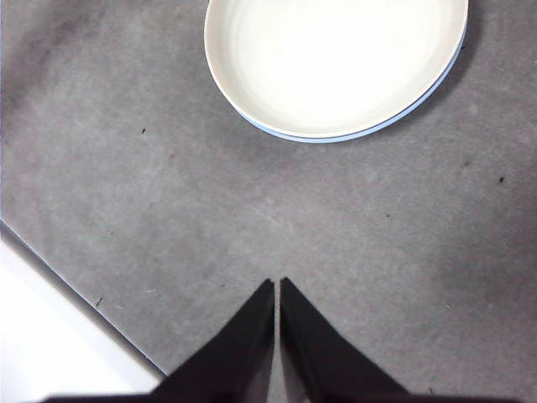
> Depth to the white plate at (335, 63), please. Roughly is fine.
The camera is 31 cm from the white plate.
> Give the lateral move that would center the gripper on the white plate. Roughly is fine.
Roughly 5 cm to the right for the white plate.
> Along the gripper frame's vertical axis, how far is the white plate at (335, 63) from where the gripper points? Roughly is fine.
For the arm to point straight at the white plate at (335, 63), its up/down shift in the gripper's frame is 6 cm up.
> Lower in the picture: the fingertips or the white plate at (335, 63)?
The fingertips are lower in the picture.
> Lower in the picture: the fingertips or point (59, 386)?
Point (59, 386) is lower in the picture.
